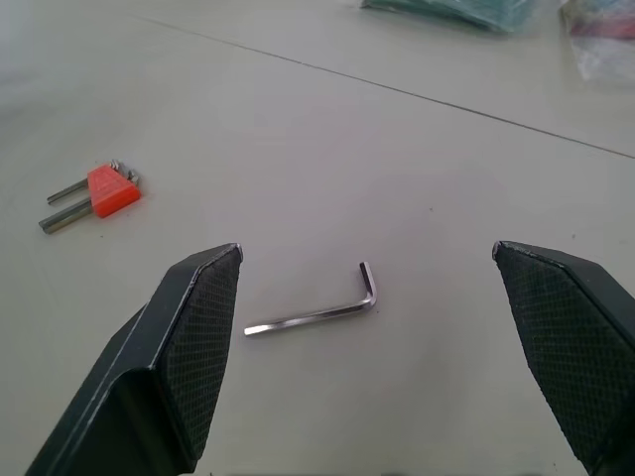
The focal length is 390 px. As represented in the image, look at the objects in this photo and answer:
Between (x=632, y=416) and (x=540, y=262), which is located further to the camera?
(x=540, y=262)

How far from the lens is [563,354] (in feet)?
0.24

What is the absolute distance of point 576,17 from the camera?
0.35m

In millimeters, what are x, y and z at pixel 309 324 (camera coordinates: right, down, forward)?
(-1, 40, 177)

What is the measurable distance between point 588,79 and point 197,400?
0.38 meters

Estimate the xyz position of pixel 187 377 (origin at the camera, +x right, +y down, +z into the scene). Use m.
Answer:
(-0.021, 0.023, 0.065)

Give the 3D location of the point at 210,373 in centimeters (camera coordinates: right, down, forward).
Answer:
(-2.0, 2.6, 7.5)

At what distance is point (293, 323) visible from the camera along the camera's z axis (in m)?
0.18

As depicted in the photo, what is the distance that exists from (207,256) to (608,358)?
7.7 centimetres

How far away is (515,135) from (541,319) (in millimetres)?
237

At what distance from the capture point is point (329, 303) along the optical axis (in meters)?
0.18

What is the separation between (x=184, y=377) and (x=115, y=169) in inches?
9.85

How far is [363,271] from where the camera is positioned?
19.3 centimetres

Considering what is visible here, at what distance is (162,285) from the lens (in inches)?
2.85

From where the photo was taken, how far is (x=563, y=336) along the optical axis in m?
0.07

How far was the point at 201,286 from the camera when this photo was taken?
7.4cm

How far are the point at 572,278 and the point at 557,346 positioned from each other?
0.01m

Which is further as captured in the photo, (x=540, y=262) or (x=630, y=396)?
(x=540, y=262)

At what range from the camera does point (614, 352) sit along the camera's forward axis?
61 millimetres

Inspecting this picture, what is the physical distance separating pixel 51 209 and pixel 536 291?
28.5 centimetres
